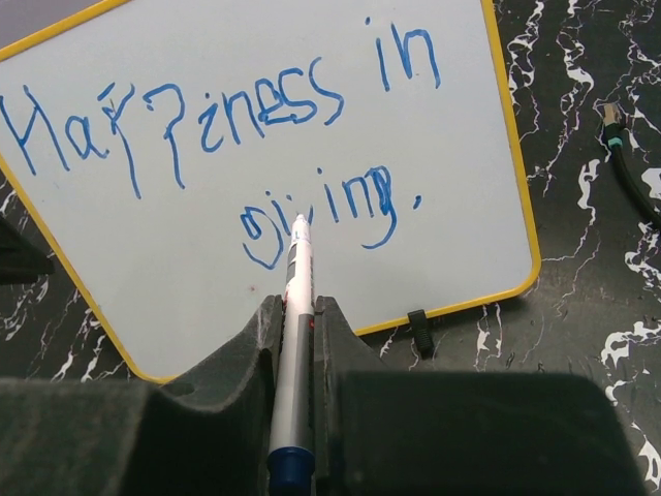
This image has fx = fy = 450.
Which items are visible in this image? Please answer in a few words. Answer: Whiteboard, marker, gripper, black cable, dark veined surface.
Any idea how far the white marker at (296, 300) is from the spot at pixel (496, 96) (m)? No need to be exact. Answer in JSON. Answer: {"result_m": 0.20}
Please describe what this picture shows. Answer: A dark gripper holds a marker over a yellow-edged whiteboard bearing blue handwriting, which rests on a black surface with white veining.
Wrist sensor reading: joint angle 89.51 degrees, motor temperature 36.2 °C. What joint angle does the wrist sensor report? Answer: The wrist sensor reports a joint angle of 89.51 degrees.
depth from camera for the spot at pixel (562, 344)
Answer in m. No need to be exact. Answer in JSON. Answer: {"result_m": 0.33}
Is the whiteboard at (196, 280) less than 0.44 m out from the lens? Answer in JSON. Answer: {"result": true}
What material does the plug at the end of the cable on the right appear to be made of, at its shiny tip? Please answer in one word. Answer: Metal
